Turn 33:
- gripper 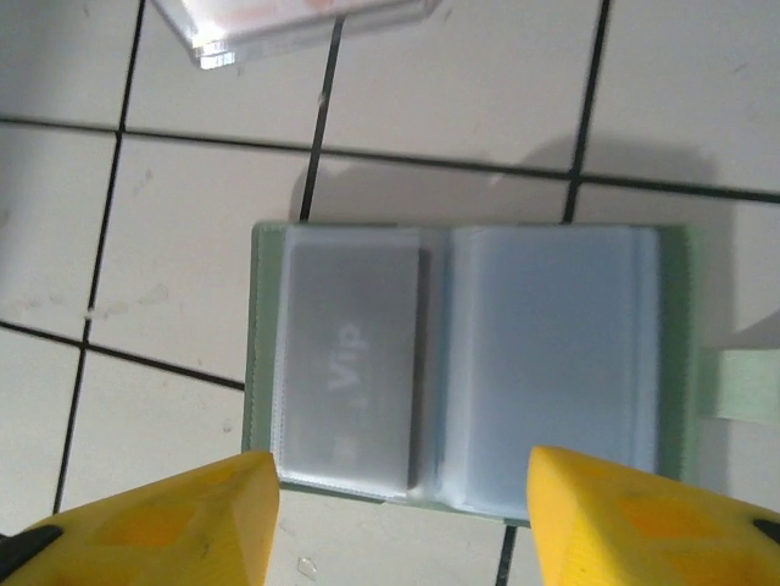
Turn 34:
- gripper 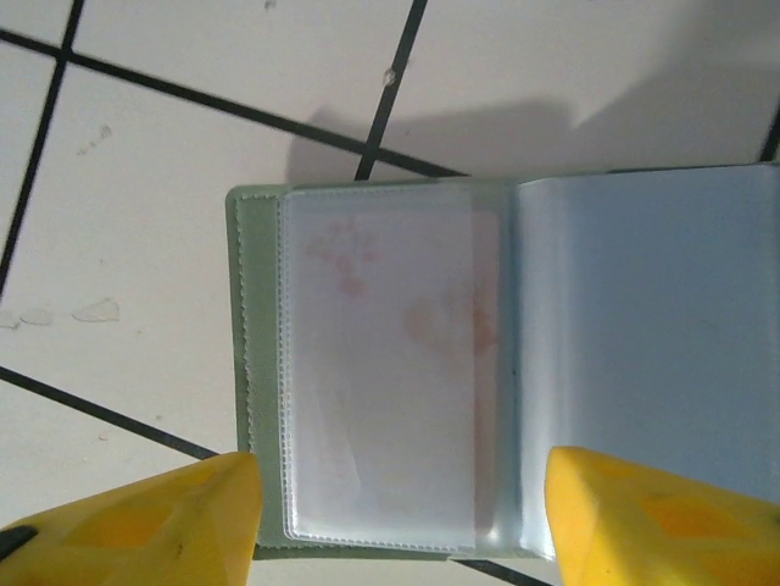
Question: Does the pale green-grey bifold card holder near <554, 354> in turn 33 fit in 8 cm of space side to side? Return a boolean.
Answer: false

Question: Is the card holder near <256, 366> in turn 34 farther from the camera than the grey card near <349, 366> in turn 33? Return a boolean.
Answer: false

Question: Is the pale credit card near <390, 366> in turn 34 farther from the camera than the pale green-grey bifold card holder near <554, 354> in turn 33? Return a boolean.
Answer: false

